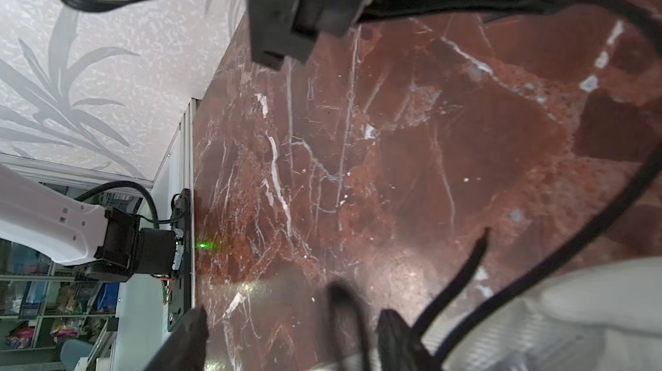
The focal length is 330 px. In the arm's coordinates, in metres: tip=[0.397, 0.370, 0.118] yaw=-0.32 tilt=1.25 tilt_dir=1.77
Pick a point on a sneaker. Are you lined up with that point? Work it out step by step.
Sneaker: at (638, 321)
Where the gripper would land if it went straight down: (478, 322)
Offset right in the image ≈ 0.063 m
Offset up in the image ≈ 0.000 m
Image right, in the arm's axes = (cos(yaw), sin(yaw)) = (cos(-0.32), sin(-0.32)) = (0.949, -0.315)
Image up, in the arm's axes = (-sin(yaw), cos(yaw)) = (0.315, 0.949)
Move = offset right · image right + offset up · image up = 0.063 · (0.949, -0.315) + 0.000 · (0.315, 0.949) = (0.060, -0.020) m
Goal = tip + move = (0.397, 0.370) + (0.060, -0.020) = (0.457, 0.350) m
Length of the move = √(0.060² + (-0.020)²) = 0.063 m
Lined up (within 0.02 m)? 0.063 ≥ 0.02, so no
